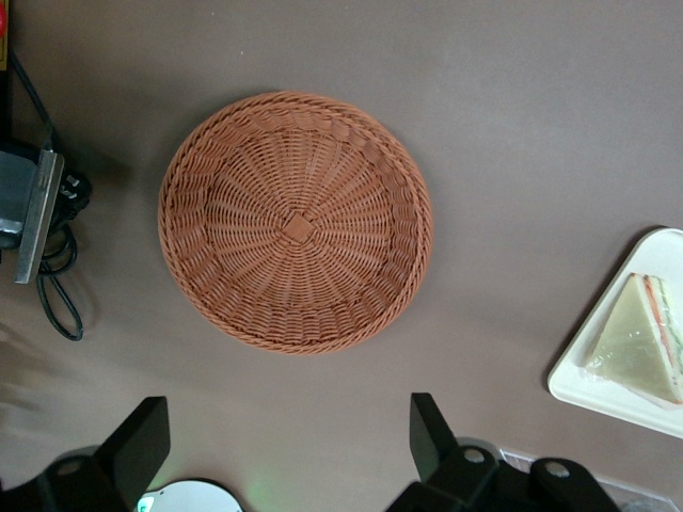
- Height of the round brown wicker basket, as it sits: 6.0 cm.
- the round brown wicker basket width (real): 28.8 cm.
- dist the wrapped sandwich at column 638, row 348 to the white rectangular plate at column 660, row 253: 11.7 cm.
